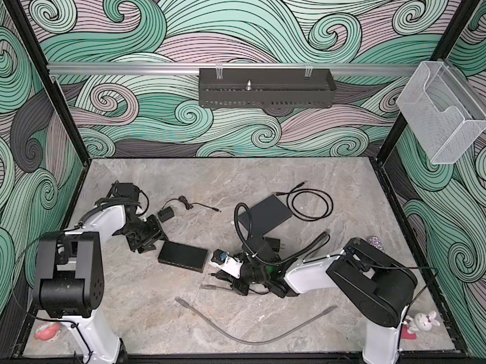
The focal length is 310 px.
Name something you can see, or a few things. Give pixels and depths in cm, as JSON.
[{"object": "coiled black cable", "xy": [291, 195], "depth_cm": 113.2}]
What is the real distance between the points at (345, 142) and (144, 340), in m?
1.005
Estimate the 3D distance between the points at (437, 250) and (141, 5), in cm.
114.7
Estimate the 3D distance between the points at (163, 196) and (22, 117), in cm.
49.0
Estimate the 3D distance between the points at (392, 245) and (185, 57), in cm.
89.1
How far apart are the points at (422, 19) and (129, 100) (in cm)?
94.0
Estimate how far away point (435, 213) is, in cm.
99.2
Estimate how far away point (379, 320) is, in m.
0.506
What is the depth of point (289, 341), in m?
0.810
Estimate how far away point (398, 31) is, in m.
0.913
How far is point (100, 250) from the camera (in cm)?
52.7
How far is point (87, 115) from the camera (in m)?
1.149
